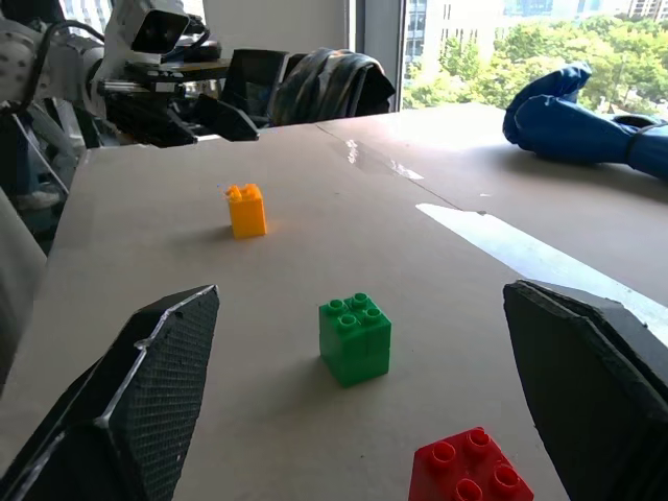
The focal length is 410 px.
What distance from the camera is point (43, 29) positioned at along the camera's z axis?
0.400 meters

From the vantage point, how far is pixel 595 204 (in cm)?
41.9

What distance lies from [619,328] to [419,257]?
27.8 cm

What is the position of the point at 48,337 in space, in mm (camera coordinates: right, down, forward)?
(-189, 59, 277)

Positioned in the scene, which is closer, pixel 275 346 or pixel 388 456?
pixel 388 456

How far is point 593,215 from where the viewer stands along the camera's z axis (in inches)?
15.53

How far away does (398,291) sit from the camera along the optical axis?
0.997 ft

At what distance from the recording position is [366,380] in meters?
0.234

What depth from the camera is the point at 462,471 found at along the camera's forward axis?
5.88 inches

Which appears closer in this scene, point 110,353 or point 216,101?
point 110,353

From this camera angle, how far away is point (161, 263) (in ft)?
1.162

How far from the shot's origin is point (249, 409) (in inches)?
8.65

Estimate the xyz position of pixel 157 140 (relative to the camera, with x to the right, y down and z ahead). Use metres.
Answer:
(-0.141, -0.091, 0.339)

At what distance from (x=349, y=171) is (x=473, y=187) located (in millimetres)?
156

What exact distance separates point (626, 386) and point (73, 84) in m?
0.471

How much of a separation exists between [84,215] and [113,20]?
0.670 feet

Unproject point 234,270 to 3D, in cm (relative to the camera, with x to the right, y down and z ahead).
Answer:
(-7.7, 1.7, 33.9)

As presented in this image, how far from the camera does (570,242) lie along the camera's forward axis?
353 mm

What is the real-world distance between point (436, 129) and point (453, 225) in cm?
37.1

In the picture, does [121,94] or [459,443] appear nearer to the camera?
[459,443]

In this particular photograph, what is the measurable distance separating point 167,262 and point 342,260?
0.151 m

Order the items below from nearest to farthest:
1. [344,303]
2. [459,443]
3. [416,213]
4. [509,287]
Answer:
[509,287] → [459,443] → [344,303] → [416,213]

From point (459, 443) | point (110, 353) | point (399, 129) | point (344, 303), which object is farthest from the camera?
point (399, 129)
